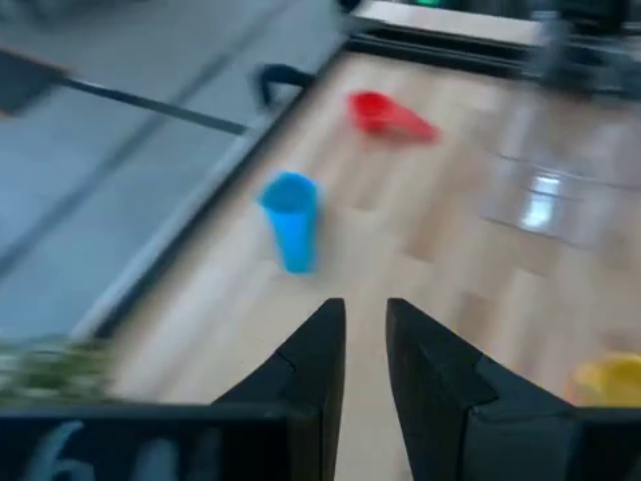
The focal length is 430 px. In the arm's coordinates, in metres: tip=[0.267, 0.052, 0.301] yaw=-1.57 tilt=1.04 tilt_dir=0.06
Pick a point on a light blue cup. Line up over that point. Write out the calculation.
Light blue cup: pixel (291, 221)
Going straight down, the gripper lands: below the picture
Gap right in the picture ≈ -0.083 m
Gap up in the picture ≈ 0.282 m
Picture right, in the arm's axes = (cos(yaw), sin(yaw)) = (cos(-1.57), sin(-1.57)) = (0.001, -1.000)
Picture up, in the arm's axes = (-sin(yaw), cos(yaw)) = (1.000, 0.001)
Move = gap right × picture right + gap up × picture up = -0.083 × (0.001, -1.000) + 0.282 × (1.000, 0.001) = (0.282, 0.083) m
Target = tip + move = (0.267, 0.052) + (0.282, 0.083) = (0.549, 0.135) m
Length of the move = √(0.282² + 0.083²) = 0.294 m
Lined up already (within 0.02 m)? 0.294 ≥ 0.02, so no
